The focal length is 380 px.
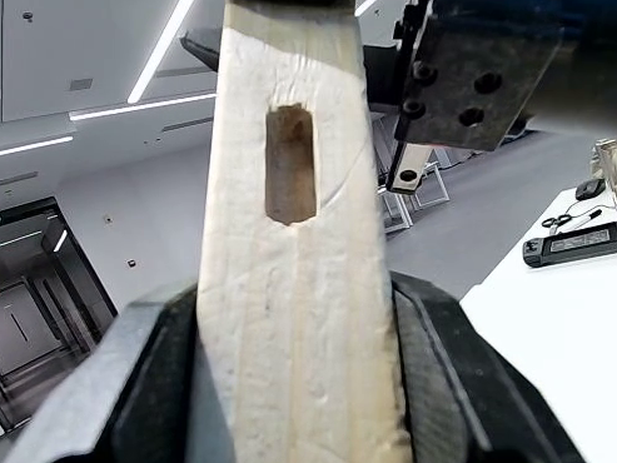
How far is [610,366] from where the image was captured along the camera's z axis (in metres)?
0.429

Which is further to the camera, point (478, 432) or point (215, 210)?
point (215, 210)

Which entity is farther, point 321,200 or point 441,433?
point 321,200

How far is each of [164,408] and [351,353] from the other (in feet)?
0.109

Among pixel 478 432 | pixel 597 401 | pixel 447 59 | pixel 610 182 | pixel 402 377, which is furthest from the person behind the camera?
pixel 610 182

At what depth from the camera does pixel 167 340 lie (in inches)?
2.50

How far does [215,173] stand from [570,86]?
0.365 feet

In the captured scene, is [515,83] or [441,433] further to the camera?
[515,83]

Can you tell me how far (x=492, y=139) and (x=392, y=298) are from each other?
0.078 meters

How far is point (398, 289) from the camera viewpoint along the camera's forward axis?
7.7 centimetres

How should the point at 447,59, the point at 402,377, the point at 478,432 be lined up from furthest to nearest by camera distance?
the point at 447,59, the point at 402,377, the point at 478,432

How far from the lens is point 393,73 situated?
134mm

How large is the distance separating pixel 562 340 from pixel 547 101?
0.521m

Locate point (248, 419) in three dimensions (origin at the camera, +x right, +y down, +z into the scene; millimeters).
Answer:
(-10, 32, 62)

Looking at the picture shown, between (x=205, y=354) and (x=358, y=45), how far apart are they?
0.085m

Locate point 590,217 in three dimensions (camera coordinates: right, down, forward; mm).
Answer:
(577, -29, 769)

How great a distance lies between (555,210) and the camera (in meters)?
0.886

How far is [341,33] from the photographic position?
0.104 meters

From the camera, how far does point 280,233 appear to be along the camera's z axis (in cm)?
8.0

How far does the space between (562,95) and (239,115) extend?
10.1 centimetres

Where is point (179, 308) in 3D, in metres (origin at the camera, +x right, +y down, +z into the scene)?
(-0.024, 0.014, 0.070)

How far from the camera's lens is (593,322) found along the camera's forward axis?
515mm

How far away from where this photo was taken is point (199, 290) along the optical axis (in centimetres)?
7.5
